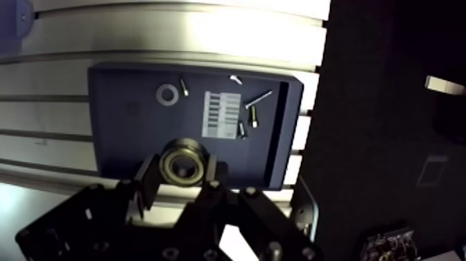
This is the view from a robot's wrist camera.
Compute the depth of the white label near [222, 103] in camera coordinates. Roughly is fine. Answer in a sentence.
The camera sees the white label near [222, 103] at a depth of 11 inches.

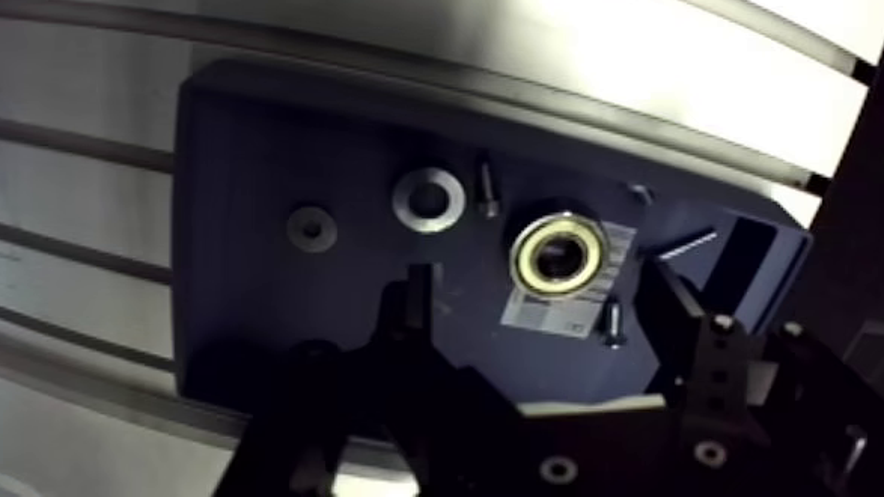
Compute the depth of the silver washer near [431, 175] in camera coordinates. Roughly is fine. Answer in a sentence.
The camera sees the silver washer near [431, 175] at a depth of 7 inches.

